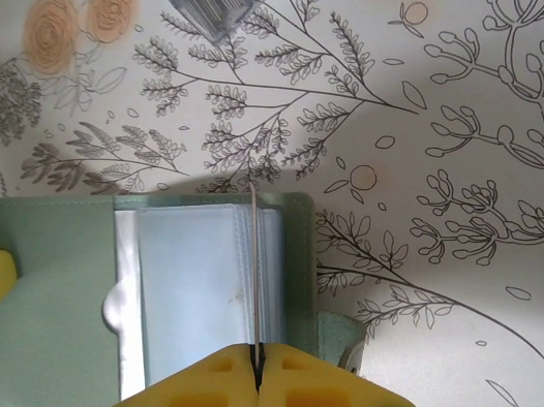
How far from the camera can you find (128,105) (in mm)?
181

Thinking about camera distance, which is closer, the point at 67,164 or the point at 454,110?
the point at 454,110

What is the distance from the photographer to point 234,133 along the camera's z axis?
0.16 m

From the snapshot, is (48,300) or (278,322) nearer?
(278,322)

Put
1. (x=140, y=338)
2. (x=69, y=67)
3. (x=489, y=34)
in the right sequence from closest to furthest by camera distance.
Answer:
(x=489, y=34) < (x=140, y=338) < (x=69, y=67)

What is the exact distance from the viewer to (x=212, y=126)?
0.16m

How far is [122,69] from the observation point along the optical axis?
0.18 meters

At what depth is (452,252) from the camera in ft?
0.43

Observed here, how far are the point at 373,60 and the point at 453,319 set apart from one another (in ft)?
0.29

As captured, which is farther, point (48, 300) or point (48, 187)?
point (48, 187)

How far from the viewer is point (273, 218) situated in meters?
0.14

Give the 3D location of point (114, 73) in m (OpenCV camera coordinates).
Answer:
(-0.073, -0.060, 0.184)

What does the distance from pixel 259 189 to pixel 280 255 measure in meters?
0.03

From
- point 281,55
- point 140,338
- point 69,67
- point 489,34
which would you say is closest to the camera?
point 489,34

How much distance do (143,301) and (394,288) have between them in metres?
0.10

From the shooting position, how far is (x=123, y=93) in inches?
7.18

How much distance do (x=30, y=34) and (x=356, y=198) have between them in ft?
0.62

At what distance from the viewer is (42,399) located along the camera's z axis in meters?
0.17

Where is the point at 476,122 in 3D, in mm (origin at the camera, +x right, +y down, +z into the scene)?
(63, -25, 127)

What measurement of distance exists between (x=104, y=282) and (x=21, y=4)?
156 mm

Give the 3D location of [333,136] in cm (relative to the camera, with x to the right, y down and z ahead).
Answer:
(2.2, -2.4, 14.5)

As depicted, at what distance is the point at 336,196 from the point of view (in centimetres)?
14.6

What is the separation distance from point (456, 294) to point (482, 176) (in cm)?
3.9
